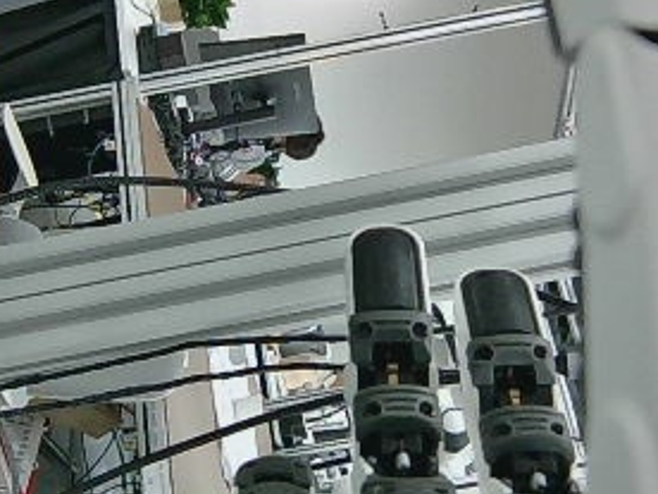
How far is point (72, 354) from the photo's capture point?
0.502 m

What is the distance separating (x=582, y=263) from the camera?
110mm

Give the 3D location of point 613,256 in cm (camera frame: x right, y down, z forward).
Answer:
(2.6, 0.1, 10.3)

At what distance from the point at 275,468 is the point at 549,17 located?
0.417 ft

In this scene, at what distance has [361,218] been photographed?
50.7 cm

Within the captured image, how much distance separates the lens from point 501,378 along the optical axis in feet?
0.793

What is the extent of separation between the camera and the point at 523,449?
226 mm

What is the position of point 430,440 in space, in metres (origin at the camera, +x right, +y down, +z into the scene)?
(0.020, 0.038, 0.217)

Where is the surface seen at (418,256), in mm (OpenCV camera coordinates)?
(20, 2, 255)

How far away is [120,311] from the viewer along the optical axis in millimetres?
503

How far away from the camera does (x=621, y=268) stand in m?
0.102

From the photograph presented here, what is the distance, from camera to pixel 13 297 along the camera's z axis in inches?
20.00

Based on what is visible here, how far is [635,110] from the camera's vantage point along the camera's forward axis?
0.103m
